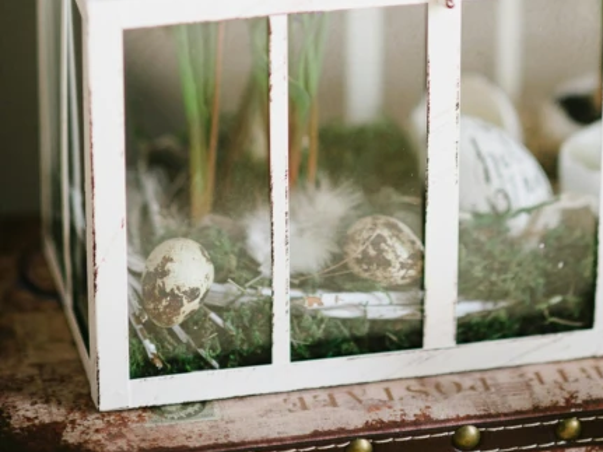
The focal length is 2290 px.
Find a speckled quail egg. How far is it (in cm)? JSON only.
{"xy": [175, 280], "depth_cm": 93.9}
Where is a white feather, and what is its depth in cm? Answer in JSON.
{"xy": [307, 227], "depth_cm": 95.5}
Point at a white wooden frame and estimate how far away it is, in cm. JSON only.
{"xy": [441, 132], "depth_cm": 94.8}
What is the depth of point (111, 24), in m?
0.902
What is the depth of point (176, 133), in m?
0.949
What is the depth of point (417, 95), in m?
0.953
